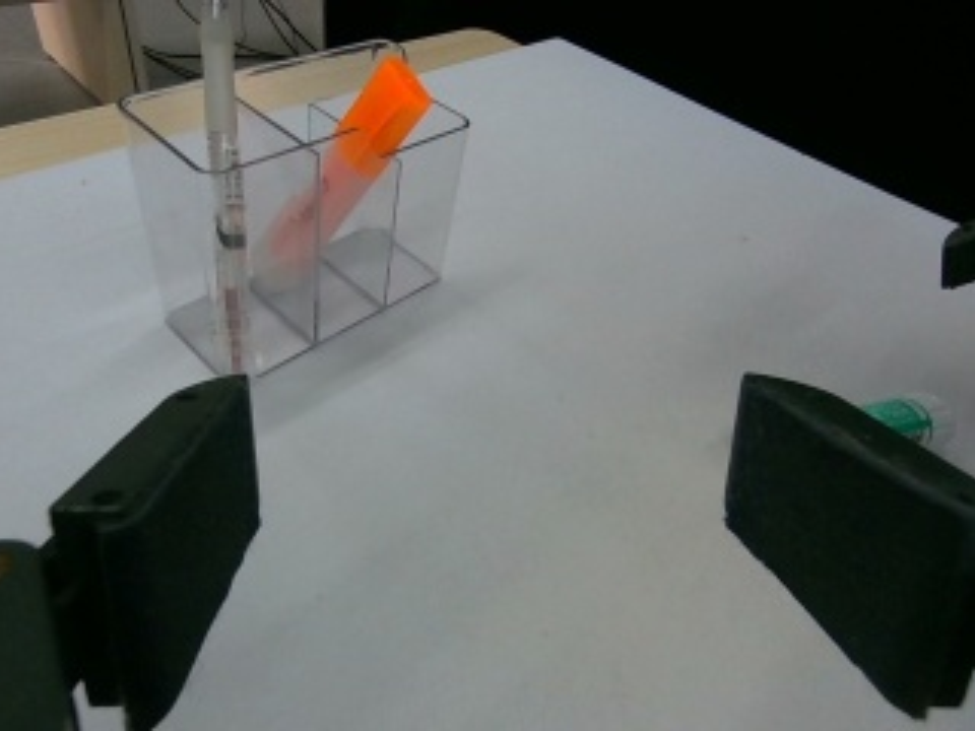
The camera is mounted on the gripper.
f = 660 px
Seen from the camera, which direction should I sweep my arm to get from the pen @ (211, 86) over to the orange highlighter @ (388, 111): right or left?

right

If I flick the pen @ (211, 86) sideways toward whichever left-or-right border of the image is closest, does it go right or left?

left

